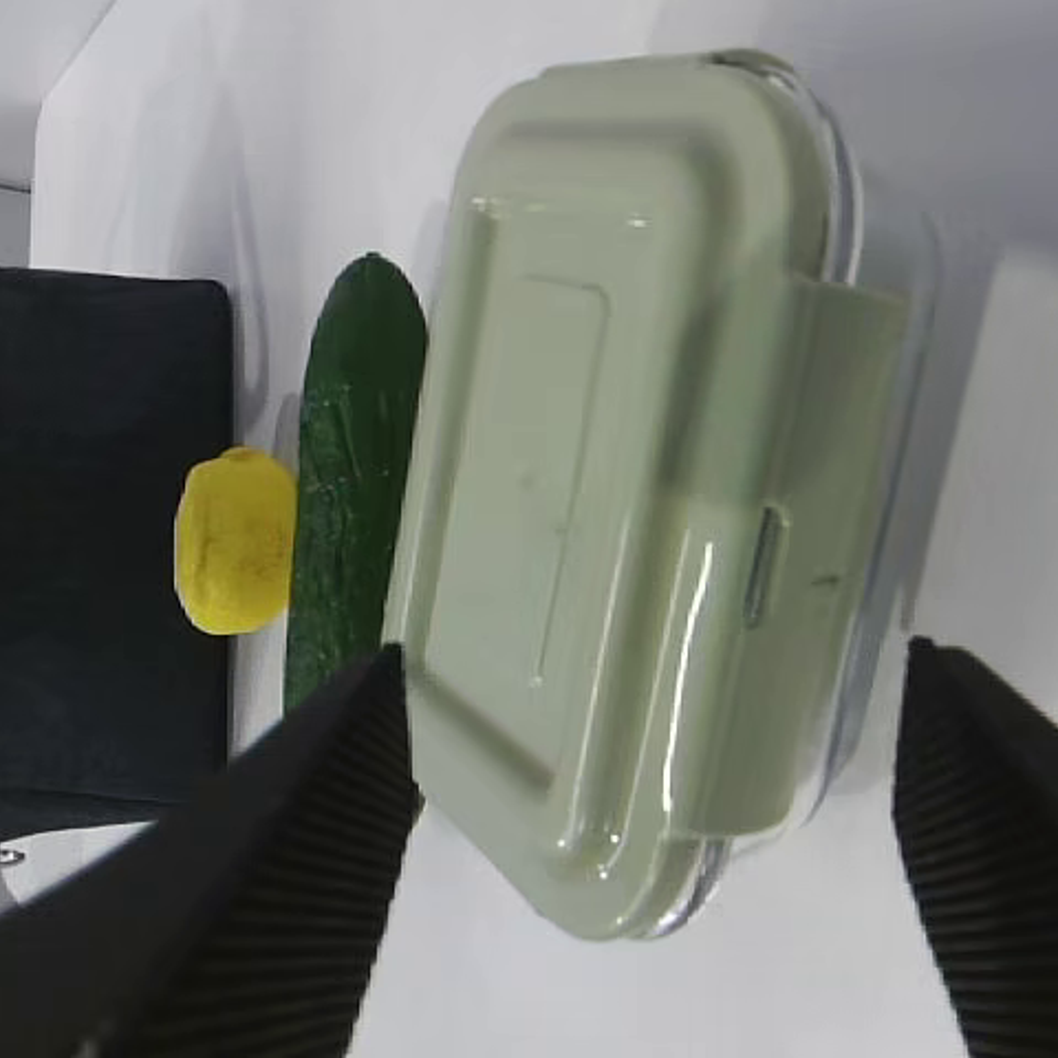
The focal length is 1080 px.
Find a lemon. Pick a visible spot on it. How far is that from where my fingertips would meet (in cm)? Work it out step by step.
Where the fingertips would meet: at (646, 715), depth ≈ 12.1 cm
Lemon: at (239, 494), depth ≈ 38.8 cm
Ahead = object depth − fingertip depth = 38.8 − 12.1 = 26.7 cm
Right of the fingertips ≈ -14.8 cm
Down from the fingertips ≈ -2.3 cm
Distance = √(ahead² + right² + down²) = √(26.7² + (-14.8)² + (-2.3)²) = 30.6 cm
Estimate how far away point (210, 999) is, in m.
0.069
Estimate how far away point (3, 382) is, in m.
0.408
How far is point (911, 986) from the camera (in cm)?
19.0
